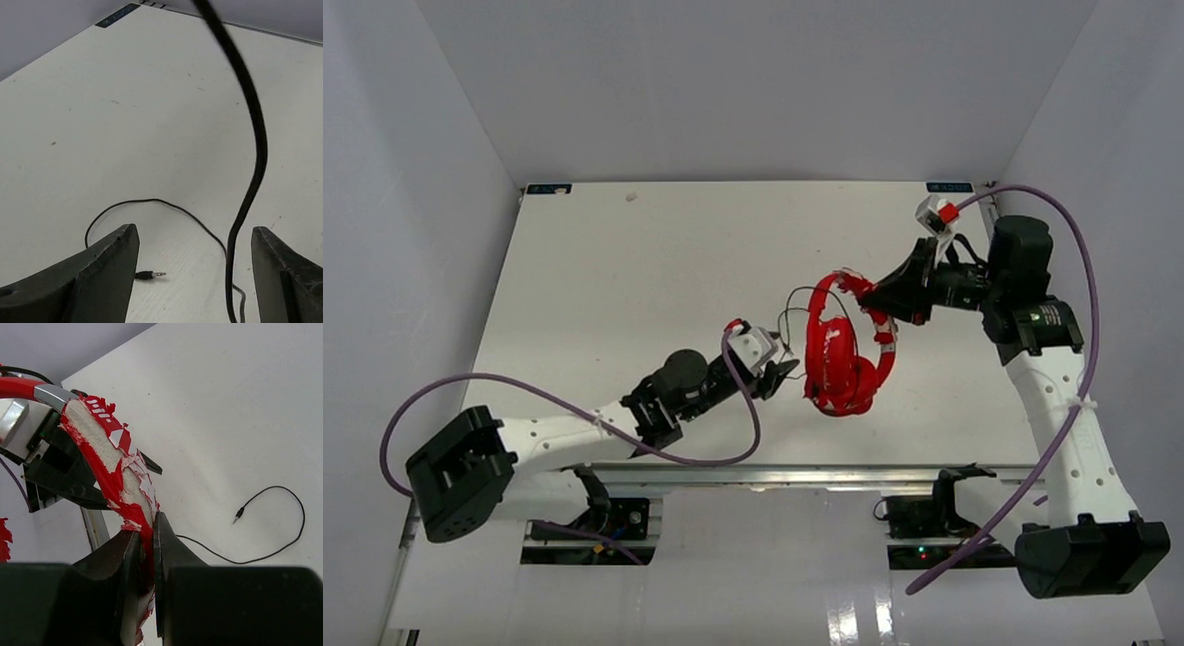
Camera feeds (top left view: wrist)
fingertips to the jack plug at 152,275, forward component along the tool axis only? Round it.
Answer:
7 cm.
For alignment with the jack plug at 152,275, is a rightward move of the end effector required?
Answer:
No.
